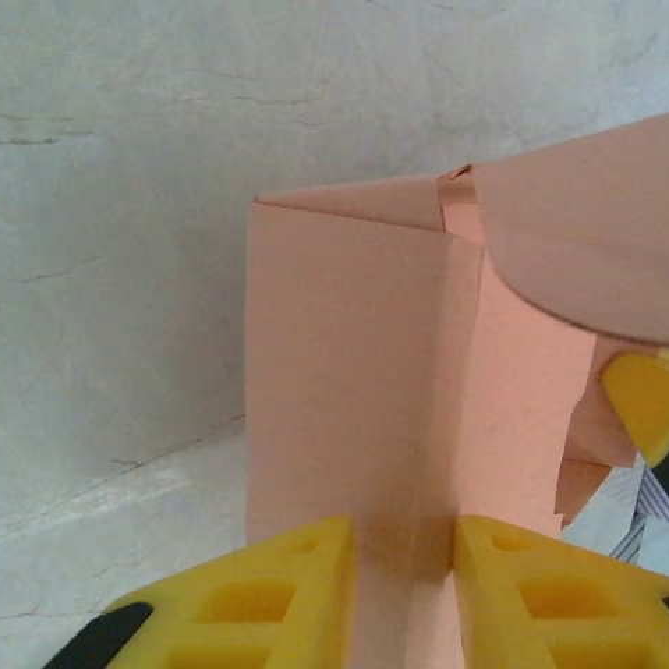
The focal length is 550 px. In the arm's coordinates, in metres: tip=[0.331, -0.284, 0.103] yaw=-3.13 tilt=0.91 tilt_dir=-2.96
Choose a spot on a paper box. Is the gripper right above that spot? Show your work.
Paper box: at (346, 363)
Spot straight below the gripper: (405, 543)
Error right in the image ≈ -0.001 m
Error up in the image ≈ 0.030 m
Image right, in the arm's axes = (cos(yaw), sin(yaw)) = (cos(-3.13), sin(-3.13)) = (-1.000, -0.012)
Image up, in the arm's axes = (-sin(yaw), cos(yaw)) = (0.012, -1.000)
Move = error right · image right + error up · image up = -0.001 · (-1.000, -0.012) + 0.030 · (0.012, -1.000) = (0.001, -0.030) m
New position = tip + move = (0.331, -0.284) + (0.001, -0.030) = (0.332, -0.314) m
Length of the move = √(0.001² + (-0.030)²) = 0.030 m
Lined up (within 0.02 m)? 0.030 ≥ 0.02, so no
